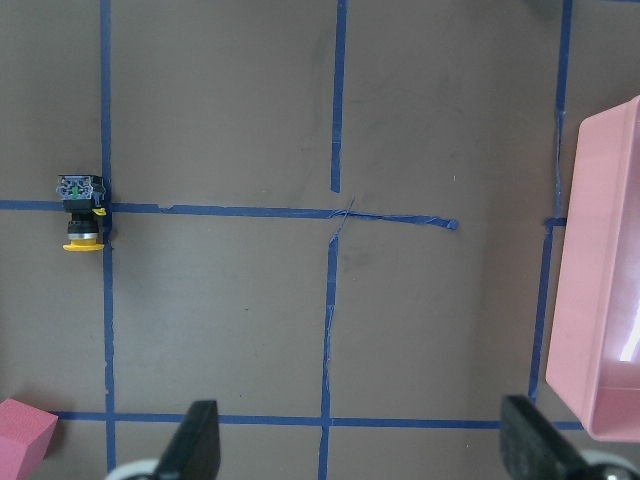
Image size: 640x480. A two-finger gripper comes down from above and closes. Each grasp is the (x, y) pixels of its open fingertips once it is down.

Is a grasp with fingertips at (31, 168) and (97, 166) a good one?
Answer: No

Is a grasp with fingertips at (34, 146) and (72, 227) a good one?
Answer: No

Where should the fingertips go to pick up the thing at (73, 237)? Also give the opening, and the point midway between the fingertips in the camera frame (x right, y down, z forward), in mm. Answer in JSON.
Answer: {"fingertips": [[65, 214], [120, 208]], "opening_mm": 58, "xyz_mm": [-238, -31, 484]}

